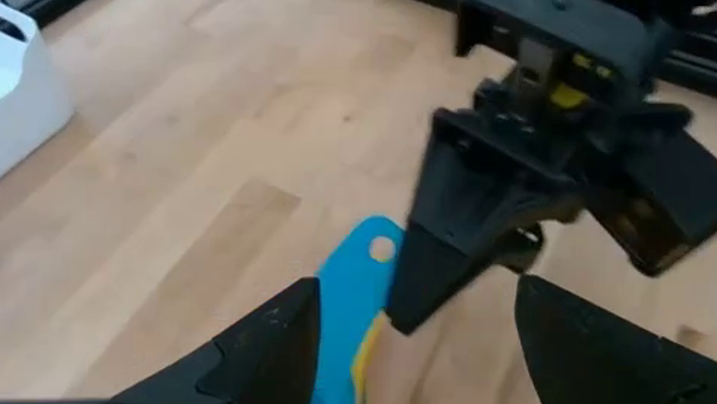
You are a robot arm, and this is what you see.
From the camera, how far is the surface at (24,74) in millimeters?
about 376 millimeters

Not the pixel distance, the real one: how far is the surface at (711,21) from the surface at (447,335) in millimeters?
about 220 millimeters

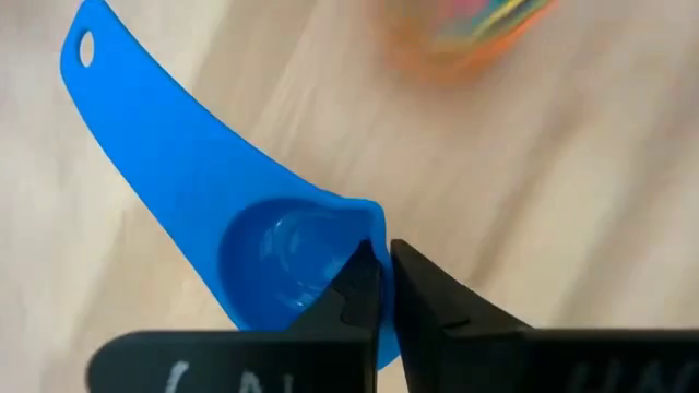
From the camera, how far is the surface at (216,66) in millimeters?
about 190 millimeters

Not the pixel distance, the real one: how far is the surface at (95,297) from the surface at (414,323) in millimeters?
about 208 millimeters

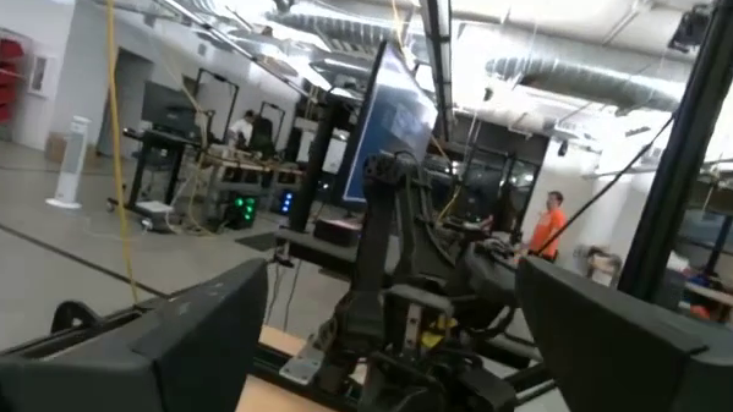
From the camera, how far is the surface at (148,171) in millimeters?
about 4483 millimeters

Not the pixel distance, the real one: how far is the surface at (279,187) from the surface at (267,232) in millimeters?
about 655 millimeters

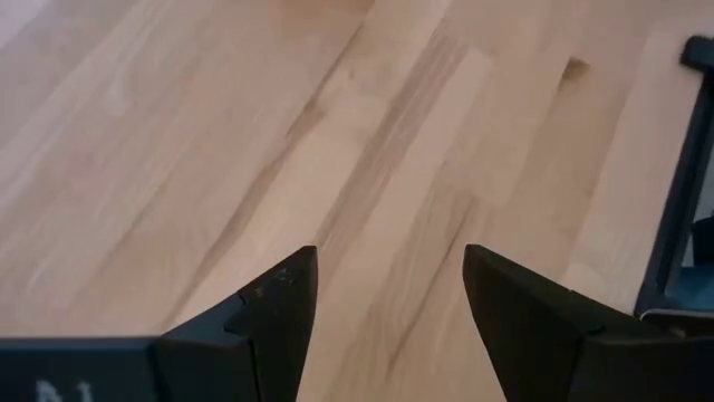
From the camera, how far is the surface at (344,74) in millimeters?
about 238 millimeters

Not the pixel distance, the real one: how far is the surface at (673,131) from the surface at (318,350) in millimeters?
about 274 millimeters

